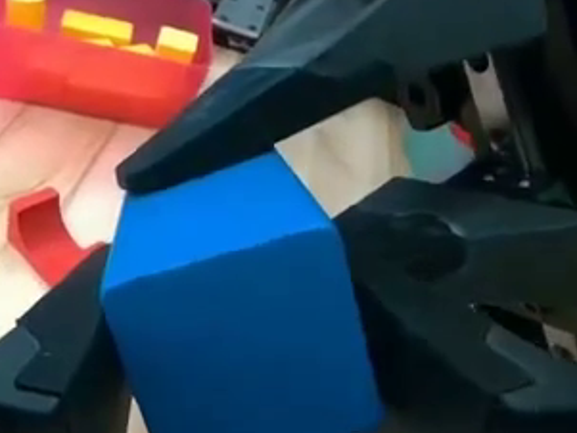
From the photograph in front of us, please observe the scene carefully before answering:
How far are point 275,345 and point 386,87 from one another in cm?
5.9

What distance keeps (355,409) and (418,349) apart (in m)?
0.013

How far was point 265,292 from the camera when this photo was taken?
77 millimetres

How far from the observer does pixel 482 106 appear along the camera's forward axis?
154 millimetres

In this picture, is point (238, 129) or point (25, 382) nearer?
point (25, 382)

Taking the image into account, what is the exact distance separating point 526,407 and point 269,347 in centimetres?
2.8

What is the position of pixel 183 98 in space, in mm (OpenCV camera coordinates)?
(-81, -90, 465)

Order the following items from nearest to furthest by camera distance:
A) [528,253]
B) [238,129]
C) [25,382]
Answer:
[25,382], [238,129], [528,253]

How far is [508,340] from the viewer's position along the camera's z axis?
79mm

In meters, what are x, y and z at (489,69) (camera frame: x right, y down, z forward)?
(0.044, -0.033, 0.146)

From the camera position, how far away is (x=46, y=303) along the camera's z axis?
0.078 meters

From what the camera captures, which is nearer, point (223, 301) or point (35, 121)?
point (223, 301)

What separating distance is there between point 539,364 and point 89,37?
0.501m

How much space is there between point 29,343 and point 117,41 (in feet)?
1.591

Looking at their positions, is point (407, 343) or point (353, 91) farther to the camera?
point (353, 91)

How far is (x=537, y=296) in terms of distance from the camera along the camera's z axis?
5.50 inches

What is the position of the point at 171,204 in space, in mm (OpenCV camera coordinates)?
(-19, -2, 101)

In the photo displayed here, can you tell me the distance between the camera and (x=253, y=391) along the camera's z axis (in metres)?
0.080

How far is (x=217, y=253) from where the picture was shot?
7.5cm

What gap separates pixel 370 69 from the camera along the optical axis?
0.116 metres

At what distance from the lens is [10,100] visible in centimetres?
44.6

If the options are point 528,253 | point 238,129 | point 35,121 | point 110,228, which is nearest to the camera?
point 238,129

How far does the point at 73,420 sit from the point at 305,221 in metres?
0.036
